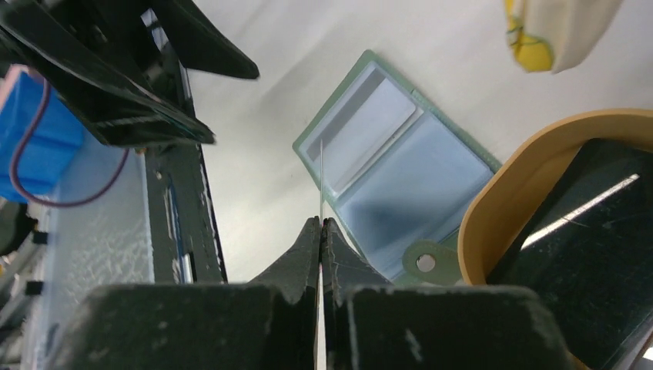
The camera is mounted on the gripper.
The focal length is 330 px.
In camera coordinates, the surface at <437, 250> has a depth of 0.17 meters.
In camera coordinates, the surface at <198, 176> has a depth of 0.39 meters.
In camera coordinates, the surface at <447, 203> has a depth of 0.20 meters.
